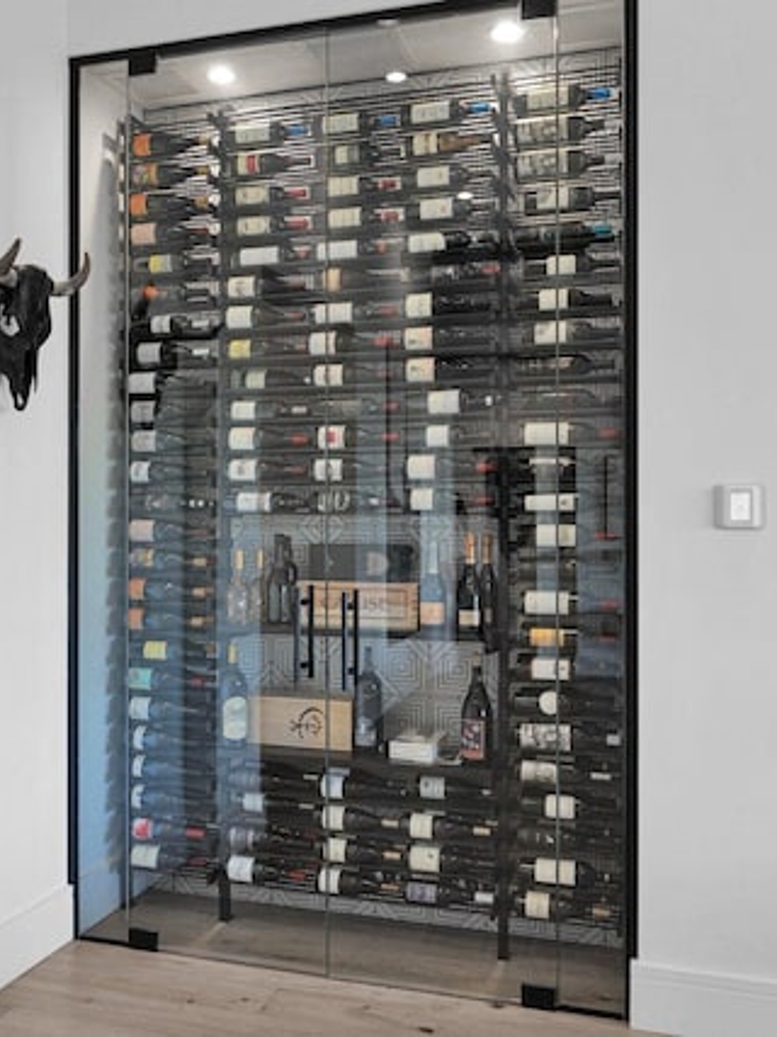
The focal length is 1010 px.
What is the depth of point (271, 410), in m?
3.12
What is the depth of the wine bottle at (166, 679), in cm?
325.6
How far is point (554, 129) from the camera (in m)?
2.82
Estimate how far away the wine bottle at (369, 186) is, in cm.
300.4
